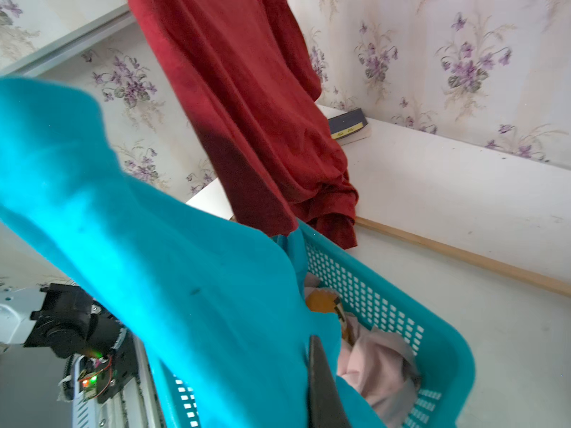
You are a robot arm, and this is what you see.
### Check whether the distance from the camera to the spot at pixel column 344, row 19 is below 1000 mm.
Yes.

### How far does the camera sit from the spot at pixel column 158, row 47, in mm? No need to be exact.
Around 160 mm.

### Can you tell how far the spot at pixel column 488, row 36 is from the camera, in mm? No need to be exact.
Estimated at 378 mm.

